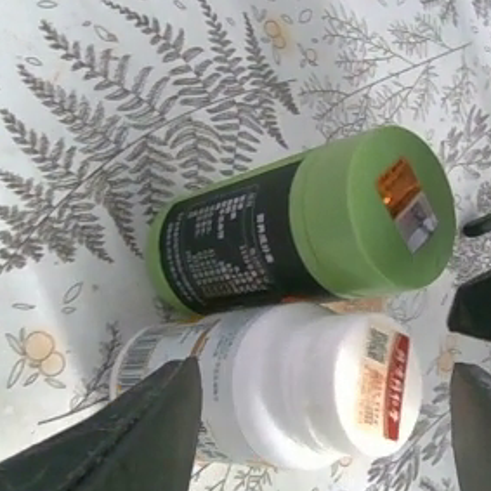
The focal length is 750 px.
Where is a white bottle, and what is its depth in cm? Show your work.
Position in the image: (311, 372)
Opposite edges: (266, 307), (266, 462)
Size in pixels = 462 − 307 = 155 px
Real size ≈ 4.4 cm
Distance from the camera = focal length × real size / size in pixels = 750 × 4.4 / 155 = 21.3 cm
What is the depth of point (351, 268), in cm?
21.2
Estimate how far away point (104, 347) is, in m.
0.263
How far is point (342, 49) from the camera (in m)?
0.370
